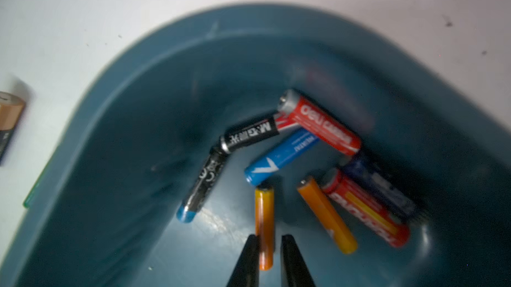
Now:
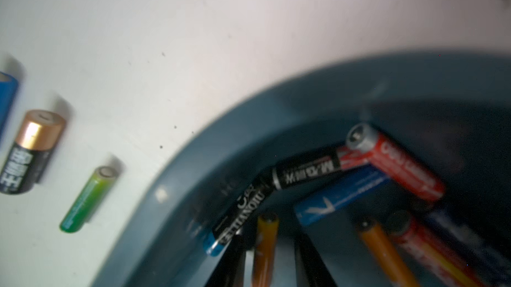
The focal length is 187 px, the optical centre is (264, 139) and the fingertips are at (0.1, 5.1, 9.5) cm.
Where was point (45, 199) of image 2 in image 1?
[8, 181]
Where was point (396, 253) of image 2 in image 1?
[329, 204]
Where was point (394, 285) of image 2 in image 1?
[328, 232]
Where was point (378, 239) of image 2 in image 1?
[314, 193]
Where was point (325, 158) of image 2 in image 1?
[264, 120]
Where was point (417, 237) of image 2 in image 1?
[341, 187]
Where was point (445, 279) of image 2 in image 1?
[366, 221]
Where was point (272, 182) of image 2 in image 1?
[221, 147]
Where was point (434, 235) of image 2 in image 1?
[355, 184]
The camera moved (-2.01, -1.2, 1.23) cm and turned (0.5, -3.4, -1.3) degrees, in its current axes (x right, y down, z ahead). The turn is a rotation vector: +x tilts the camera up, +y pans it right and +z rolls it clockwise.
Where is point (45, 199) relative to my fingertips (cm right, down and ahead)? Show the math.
In image 1: (8, 181)
Lens distortion: small
Without the rotation = (8, 181) rotated by (-0.5, 3.4, 1.3) degrees = (36, 174)
Parallax in y = 174 − 199 = -25 px
Pixels from centre = 174 − 139 = 35 px
Depth = (focal length × move down − pixels from centre × move ahead) ÷ parallax = (187 × (-1.2) − 35 × 1.23) ÷ (-25) = (-224.4 − 43.05) ÷ (-25) = -267.45 ÷ (-25) = 10.7 cm
Right of the camera ≈ -12.7 cm
Down from the camera ≈ 3.3 cm
From the fingertips = (right, down, depth) − fingertips = (-12.7, 3.3, 10.7) − (0.1, 5.1, 9.5) = (-12.8, -1.8, 1.2) cm
Between the fingers? no
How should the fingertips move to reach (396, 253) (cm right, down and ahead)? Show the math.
In image 1: (329, 204)
Lens distortion: small
Without the rotation = (329, 204) rotated by (-0.5, 3.4, 1.3) degrees = (340, 209)
Parallax in x = 340 − 396 = -56 px
Pixels from centre = 340 − 264 = 76 px
Depth = (focal length × move right − pixels from centre × move ahead) ÷ parallax = (187 × (-2.01) − 76 × 1.23) ÷ (-56) = (-375.87 − 93.48) ÷ (-56) = -469.35 ÷ (-56) = 8.4 cm
Right of the camera ≈ 5.9 cm
Down from the camera ≈ 4.8 cm
From the fingertips = (right, down, depth) − fingertips = (5.9, 4.8, 8.4) − (0.1, 5.1, 9.5) = (5.8, -0.3, -1.1) cm
Between the fingers? no
